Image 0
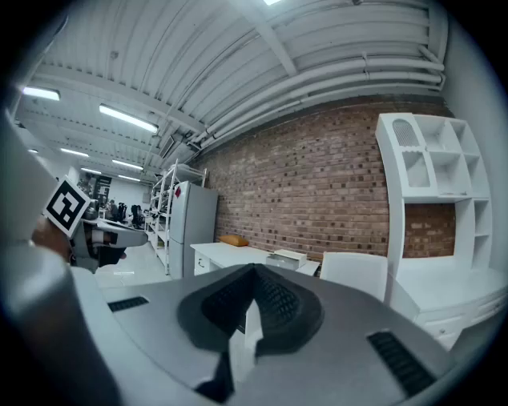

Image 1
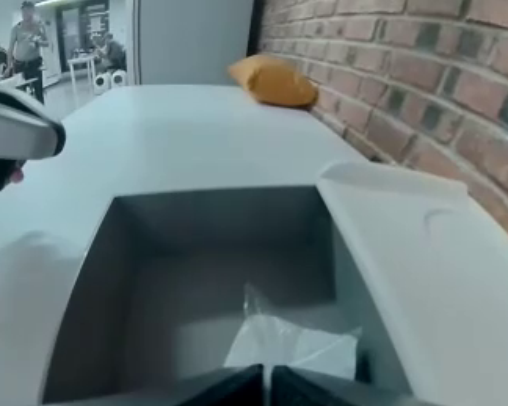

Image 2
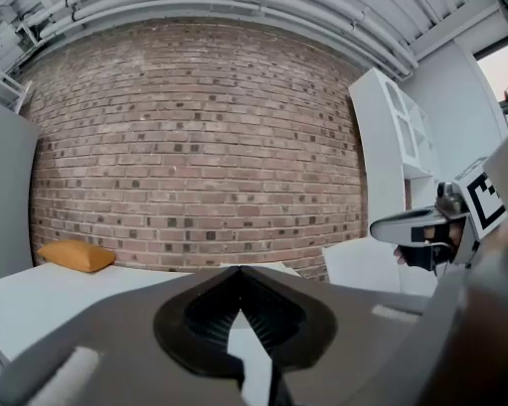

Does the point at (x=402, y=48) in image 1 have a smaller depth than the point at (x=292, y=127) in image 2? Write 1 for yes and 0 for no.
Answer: 1
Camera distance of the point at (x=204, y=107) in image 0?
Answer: 5.7 feet.
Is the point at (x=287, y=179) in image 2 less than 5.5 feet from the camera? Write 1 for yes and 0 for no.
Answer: 1
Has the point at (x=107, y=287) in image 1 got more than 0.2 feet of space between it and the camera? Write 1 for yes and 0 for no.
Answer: 1
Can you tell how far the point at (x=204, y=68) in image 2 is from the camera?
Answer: 2.1 feet.
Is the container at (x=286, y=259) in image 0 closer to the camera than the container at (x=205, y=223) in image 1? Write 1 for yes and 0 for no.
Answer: 0
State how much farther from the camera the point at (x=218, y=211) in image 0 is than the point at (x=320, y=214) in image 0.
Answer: 3.0 feet.
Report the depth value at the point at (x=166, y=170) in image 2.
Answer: 2.0 feet.
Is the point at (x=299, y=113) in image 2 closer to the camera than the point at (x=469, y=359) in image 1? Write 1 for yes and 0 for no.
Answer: 0
